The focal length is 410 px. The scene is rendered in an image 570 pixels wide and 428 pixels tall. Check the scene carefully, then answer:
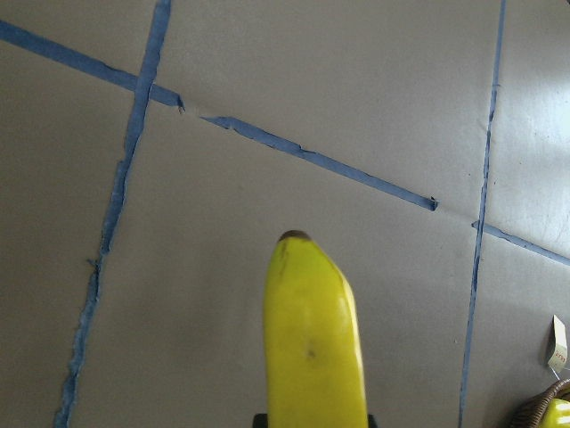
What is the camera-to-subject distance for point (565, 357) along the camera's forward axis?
0.580 meters

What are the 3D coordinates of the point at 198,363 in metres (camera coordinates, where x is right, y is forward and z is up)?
(-0.057, 0.273, -0.097)

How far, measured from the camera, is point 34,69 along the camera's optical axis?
0.222 metres

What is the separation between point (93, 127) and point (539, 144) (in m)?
0.572

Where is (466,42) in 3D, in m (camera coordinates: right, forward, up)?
(0.205, 0.470, 0.198)

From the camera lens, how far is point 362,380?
5.03 inches

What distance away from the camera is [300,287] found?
13.3 cm

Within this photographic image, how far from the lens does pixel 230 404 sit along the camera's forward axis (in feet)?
0.938

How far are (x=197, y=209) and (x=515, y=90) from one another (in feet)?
1.534

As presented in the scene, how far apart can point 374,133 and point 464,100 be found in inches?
6.21

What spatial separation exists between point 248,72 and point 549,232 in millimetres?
505

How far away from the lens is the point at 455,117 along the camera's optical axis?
45.3 cm

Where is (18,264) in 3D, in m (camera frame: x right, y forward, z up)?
(-0.140, 0.216, -0.025)

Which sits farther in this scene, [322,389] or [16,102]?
[16,102]

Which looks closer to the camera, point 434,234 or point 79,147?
point 79,147

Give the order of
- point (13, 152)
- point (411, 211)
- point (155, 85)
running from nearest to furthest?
point (13, 152) < point (155, 85) < point (411, 211)

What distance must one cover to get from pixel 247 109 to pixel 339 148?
9.3cm

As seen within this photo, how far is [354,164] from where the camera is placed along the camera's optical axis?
0.361m

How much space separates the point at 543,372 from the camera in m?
0.562

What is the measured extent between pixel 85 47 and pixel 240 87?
0.334ft

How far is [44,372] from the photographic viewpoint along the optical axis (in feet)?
0.727

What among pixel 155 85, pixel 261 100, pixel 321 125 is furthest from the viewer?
pixel 321 125

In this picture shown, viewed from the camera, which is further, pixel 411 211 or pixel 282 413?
pixel 411 211
